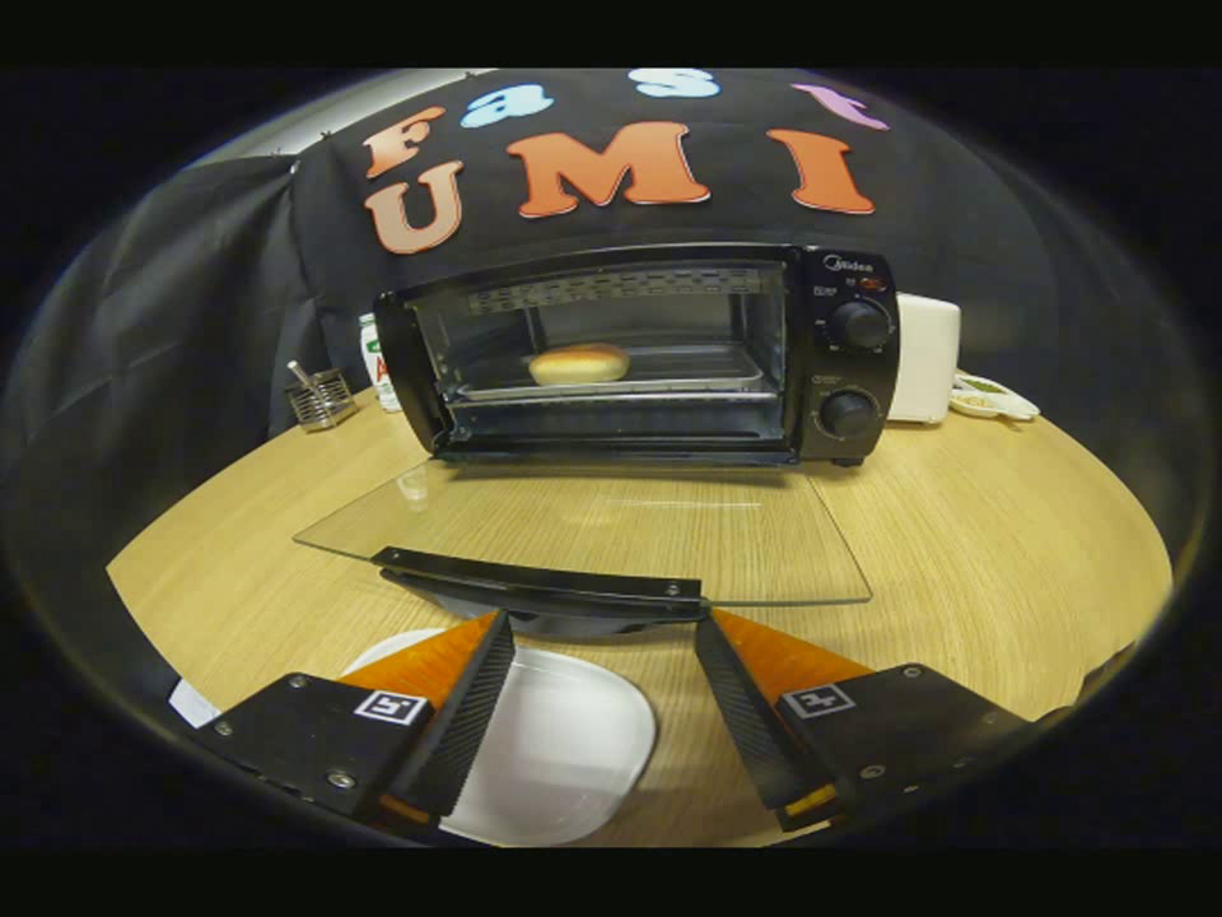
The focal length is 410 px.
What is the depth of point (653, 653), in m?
0.176
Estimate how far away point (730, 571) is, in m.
0.219
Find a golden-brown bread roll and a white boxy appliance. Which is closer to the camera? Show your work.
Golden-brown bread roll: at (579, 366), depth ≈ 30.3 cm
White boxy appliance: at (926, 358), depth ≈ 26.6 cm
Compare the depths: 26.6 < 30.3
Answer: white boxy appliance
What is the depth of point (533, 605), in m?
0.170
